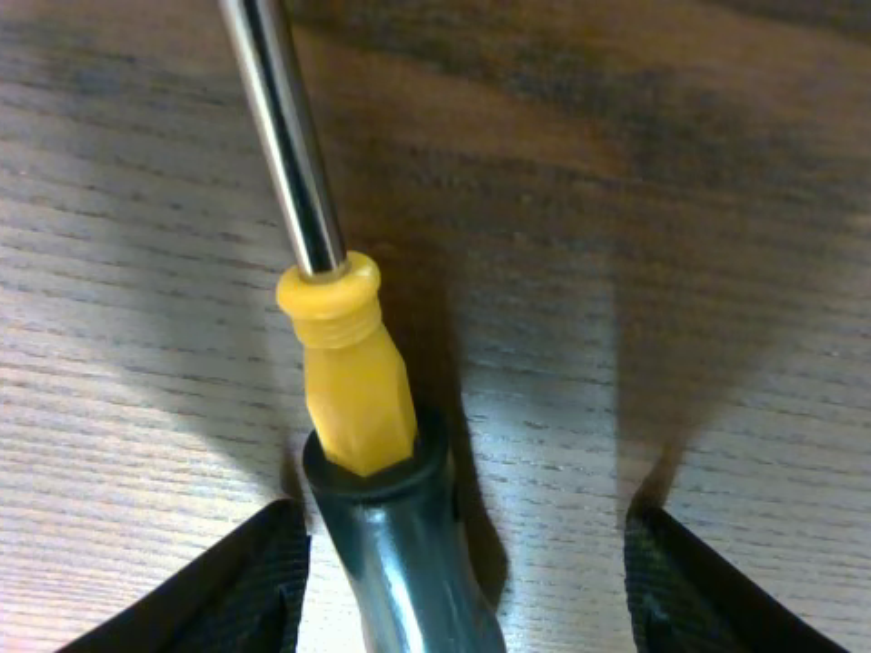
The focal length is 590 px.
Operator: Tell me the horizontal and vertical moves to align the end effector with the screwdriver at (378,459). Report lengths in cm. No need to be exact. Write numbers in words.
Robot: left: one centimetre / up: three centimetres
